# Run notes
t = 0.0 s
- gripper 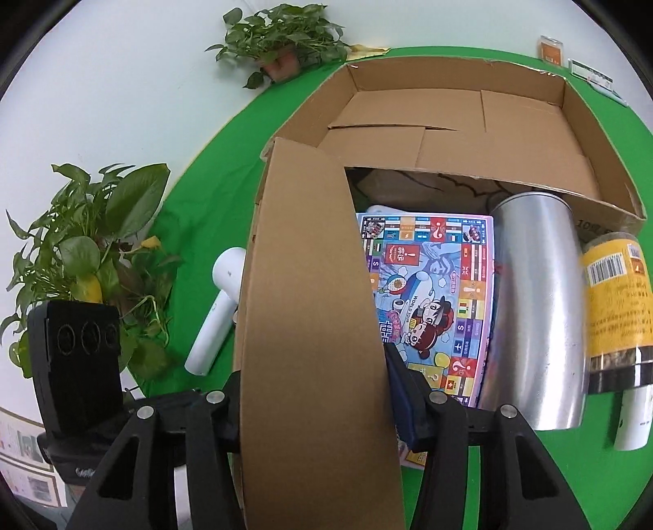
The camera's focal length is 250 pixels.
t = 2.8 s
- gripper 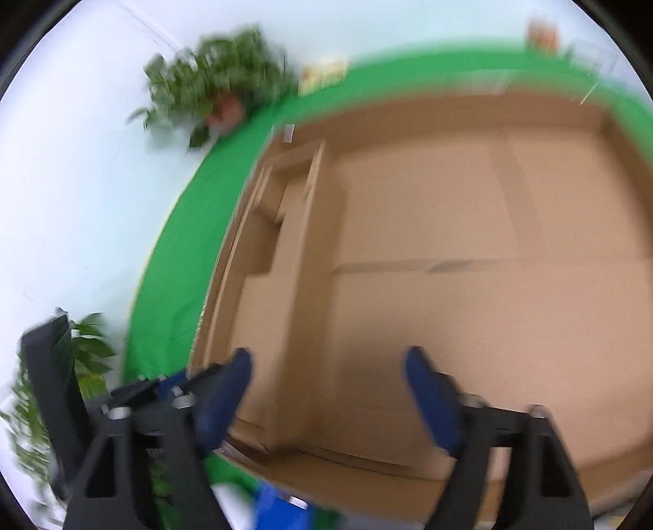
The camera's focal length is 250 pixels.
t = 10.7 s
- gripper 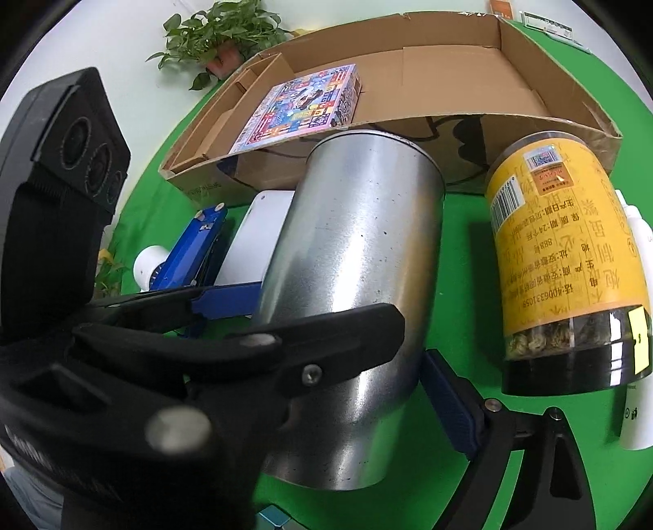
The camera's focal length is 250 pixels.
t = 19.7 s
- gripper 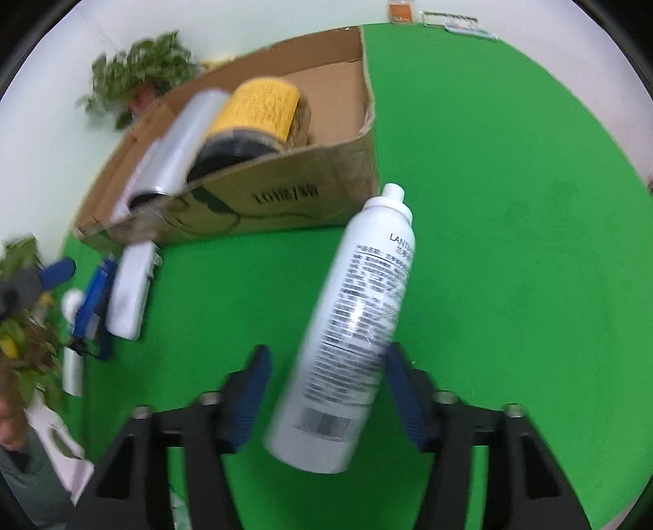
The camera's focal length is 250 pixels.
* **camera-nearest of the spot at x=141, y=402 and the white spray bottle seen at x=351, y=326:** The white spray bottle seen at x=351, y=326.
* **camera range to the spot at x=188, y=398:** 0.142 meters.
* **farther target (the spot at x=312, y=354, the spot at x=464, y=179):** The spot at x=464, y=179.
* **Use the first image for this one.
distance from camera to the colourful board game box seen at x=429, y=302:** 0.164 meters.
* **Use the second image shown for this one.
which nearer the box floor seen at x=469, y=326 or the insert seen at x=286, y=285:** The box floor.
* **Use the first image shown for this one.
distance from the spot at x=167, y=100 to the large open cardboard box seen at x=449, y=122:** 0.796 meters.
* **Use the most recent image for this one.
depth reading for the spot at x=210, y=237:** 0.188 meters.
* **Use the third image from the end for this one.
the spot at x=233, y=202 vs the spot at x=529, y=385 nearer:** The spot at x=529, y=385.
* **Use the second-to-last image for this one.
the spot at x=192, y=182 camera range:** 0.239 meters.
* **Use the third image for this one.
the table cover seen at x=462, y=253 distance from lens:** 0.162 meters.
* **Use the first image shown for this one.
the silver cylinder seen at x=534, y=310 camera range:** 0.114 meters.
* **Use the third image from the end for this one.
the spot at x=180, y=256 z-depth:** 0.478 meters.
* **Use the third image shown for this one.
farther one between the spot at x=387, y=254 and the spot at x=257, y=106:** The spot at x=257, y=106.
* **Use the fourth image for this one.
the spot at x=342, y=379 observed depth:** 0.105 meters.
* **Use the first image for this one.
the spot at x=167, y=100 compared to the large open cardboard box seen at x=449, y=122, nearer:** The large open cardboard box seen at x=449, y=122.
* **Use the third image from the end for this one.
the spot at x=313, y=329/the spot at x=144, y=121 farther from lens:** The spot at x=144, y=121.
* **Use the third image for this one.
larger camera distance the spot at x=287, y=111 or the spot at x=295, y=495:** The spot at x=287, y=111.
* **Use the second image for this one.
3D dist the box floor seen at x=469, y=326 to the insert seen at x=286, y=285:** 0.156 meters.
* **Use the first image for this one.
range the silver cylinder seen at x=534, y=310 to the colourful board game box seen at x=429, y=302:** 0.075 meters.
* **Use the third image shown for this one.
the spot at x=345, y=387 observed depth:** 0.087 meters.
